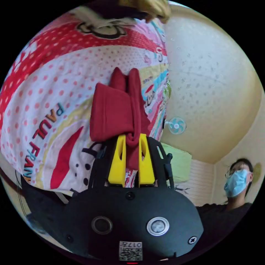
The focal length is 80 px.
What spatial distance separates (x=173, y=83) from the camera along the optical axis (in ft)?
3.18

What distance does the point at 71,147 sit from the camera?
0.385ft

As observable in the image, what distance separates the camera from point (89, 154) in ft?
0.53

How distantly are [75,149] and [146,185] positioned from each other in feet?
0.47

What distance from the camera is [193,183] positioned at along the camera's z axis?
5.197 feet

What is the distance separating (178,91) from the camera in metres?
1.02

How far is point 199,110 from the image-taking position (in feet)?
3.39

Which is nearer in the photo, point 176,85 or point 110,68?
point 110,68

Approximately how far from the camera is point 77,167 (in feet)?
0.43

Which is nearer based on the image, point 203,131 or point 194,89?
point 194,89

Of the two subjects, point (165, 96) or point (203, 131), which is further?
point (203, 131)

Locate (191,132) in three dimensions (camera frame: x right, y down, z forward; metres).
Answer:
(1.248, -0.044, 1.443)

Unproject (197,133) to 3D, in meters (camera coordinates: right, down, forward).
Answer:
(1.385, -0.019, 1.365)

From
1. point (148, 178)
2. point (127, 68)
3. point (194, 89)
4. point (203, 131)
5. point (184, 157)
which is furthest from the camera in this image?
point (184, 157)

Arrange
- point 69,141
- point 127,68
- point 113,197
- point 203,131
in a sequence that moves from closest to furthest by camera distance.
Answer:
point 113,197, point 69,141, point 127,68, point 203,131

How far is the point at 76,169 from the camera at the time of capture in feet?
0.42

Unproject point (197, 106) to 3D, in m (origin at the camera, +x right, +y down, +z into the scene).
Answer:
(1.070, -0.477, 1.022)

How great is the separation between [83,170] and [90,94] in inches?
6.52

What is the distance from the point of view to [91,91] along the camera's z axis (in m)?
0.13

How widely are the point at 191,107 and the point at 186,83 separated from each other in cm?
43.0

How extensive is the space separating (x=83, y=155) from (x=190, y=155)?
2.59 meters

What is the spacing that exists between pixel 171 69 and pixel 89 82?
4.200 ft

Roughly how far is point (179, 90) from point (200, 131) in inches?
38.35
